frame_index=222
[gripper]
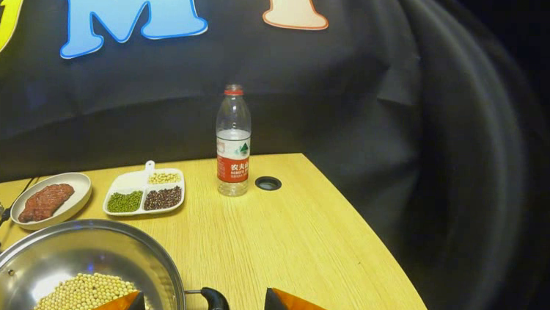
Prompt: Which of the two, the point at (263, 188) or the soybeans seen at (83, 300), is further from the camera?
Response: point at (263, 188)

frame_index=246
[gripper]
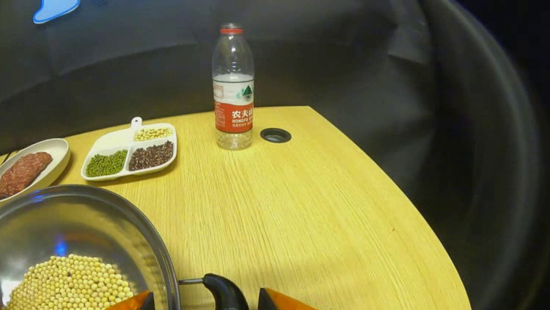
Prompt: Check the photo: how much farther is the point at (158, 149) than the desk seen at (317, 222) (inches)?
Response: 3.3

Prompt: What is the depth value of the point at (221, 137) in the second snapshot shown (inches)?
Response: 14.5

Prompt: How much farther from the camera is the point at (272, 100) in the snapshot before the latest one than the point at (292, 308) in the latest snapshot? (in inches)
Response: 18.4

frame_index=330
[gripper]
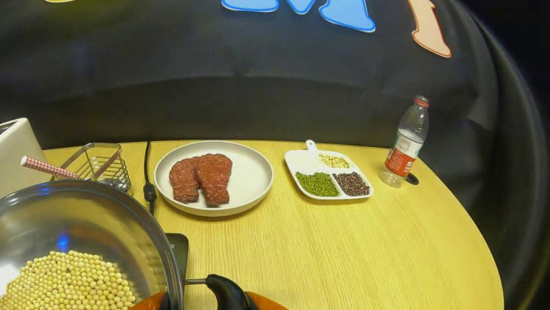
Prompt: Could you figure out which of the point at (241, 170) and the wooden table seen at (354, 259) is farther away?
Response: point at (241, 170)

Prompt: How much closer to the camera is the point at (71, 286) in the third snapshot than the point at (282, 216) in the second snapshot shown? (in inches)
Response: 5.5

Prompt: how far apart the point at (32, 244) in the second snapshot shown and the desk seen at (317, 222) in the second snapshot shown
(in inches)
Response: 13.0

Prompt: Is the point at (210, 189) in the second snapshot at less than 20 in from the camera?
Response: Yes.

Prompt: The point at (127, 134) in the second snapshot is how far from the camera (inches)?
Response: 14.8

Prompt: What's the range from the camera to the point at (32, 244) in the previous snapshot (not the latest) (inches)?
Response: 5.2

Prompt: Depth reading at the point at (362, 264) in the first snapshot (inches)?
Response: 11.8

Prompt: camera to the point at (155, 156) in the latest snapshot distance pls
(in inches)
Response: 17.9

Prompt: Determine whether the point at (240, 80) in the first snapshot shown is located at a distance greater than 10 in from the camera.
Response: Yes.

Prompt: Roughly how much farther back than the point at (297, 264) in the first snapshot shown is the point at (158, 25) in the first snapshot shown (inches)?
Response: 5.0

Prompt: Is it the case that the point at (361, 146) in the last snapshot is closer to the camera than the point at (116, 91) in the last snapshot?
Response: No.

